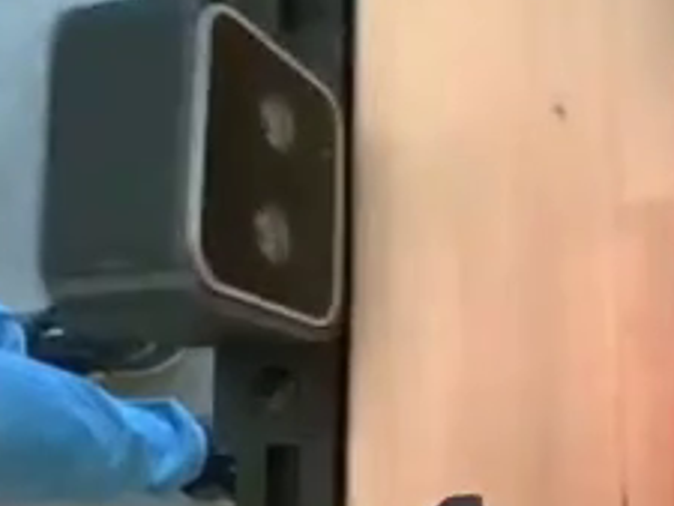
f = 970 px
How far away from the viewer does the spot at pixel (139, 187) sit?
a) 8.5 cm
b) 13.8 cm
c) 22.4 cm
b
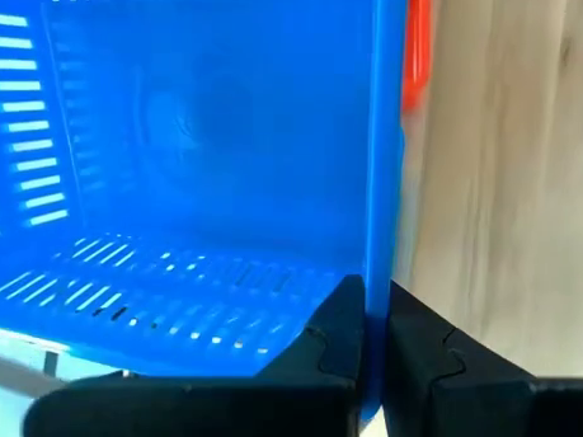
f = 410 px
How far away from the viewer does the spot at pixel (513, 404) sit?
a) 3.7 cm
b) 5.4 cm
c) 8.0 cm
a
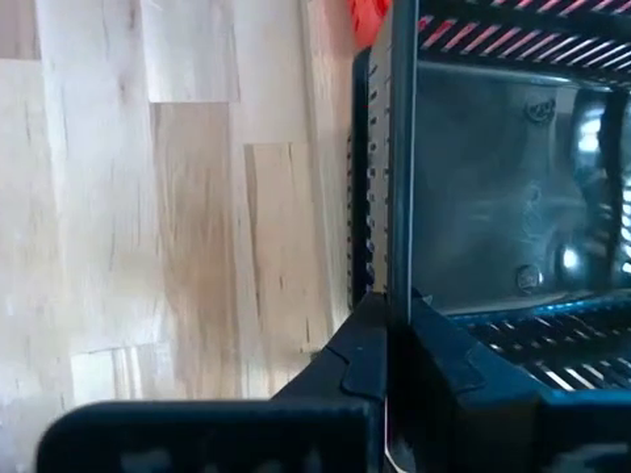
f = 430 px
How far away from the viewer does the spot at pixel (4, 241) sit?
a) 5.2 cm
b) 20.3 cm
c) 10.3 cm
b
